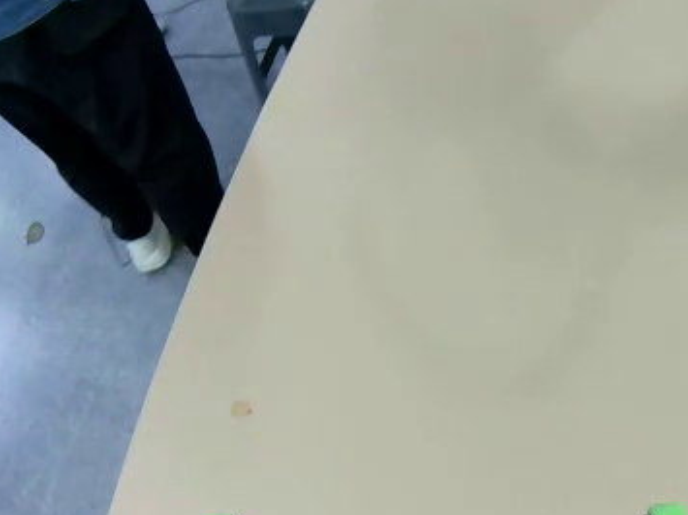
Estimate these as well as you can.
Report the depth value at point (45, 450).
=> around 171.5 centimetres
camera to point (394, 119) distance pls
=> around 70.9 centimetres
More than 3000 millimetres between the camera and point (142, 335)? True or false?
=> false
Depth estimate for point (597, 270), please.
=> around 56.6 centimetres
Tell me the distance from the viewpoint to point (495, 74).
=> around 70.1 centimetres
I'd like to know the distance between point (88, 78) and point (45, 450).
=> around 105.9 centimetres
